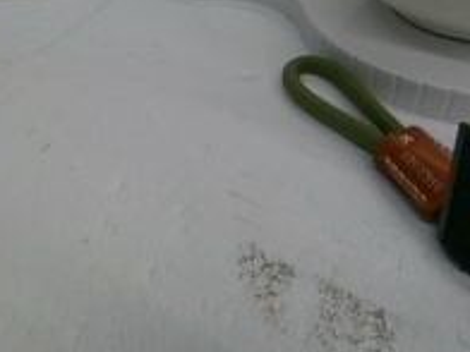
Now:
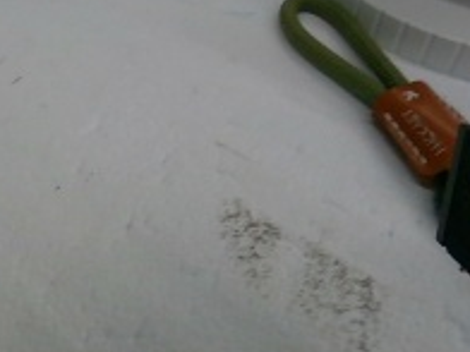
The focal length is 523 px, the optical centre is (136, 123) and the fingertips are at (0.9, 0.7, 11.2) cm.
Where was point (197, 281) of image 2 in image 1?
[218, 319]
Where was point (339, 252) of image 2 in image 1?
[351, 287]
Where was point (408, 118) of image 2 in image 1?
[406, 159]
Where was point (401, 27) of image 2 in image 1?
[394, 80]
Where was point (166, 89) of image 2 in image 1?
[182, 148]
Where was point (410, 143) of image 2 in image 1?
[409, 182]
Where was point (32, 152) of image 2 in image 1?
[61, 209]
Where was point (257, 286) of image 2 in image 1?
[275, 321]
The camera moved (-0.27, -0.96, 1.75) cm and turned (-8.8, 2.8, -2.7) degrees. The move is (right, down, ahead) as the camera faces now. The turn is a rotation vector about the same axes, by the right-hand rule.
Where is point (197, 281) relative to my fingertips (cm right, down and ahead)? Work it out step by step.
Match in image 1: (218, 319)
Lens distortion: small
With the camera's turn undone = (218, 319) rotated by (8.8, -2.8, 2.7) degrees = (182, 234)
Disparity in y = 234 - 281 = -47 px
Pixels from centre = 234 - 123 = 111 px
Depth = (focal length * move down - pixels from centre * move ahead) / disparity = (523 * (-0.96) - 111 * 1.75) / (-47) = (-502.08 - 194.25) / (-47) = -696.33 / (-47) = 14.8 cm
Right of the camera = (x - centre x) * depth / focal length = (197 - 136) * 14.8 / 523 = 1.7 cm
Down from the camera = (y - centre y) * depth / focal length = (281 - 123) * 14.8 / 523 = 4.5 cm
Offset = (right, down, depth) - fingertips = (1.7, 4.5, 14.8) - (0.9, 0.7, 11.2) = (0.8, 3.8, 3.6) cm
Would closing now pinch that exact spot? no
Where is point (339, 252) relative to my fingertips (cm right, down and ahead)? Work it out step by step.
Match in image 1: (351, 287)
Lens distortion: small
With the camera's turn undone = (351, 287) rotated by (8.8, -2.8, 2.7) degrees = (309, 209)
Disparity in y = 209 - 252 = -43 px
Pixels from centre = 209 - 123 = 86 px
Depth = (focal length * move down - pixels from centre * move ahead) / disparity = (523 * (-0.96) - 86 * 1.75) / (-43) = (-502.08 - 150.5) / (-43) = -652.58 / (-43) = 15.2 cm
Right of the camera = (x - centre x) * depth / focal length = (339 - 136) * 15.2 / 523 = 5.9 cm
Down from the camera = (y - centre y) * depth / focal length = (252 - 123) * 15.2 / 523 = 3.7 cm
Offset = (right, down, depth) - fingertips = (5.9, 3.7, 15.2) - (0.9, 0.7, 11.2) = (5.0, 3.0, 4.0) cm
Would closing now pinch that exact spot? no
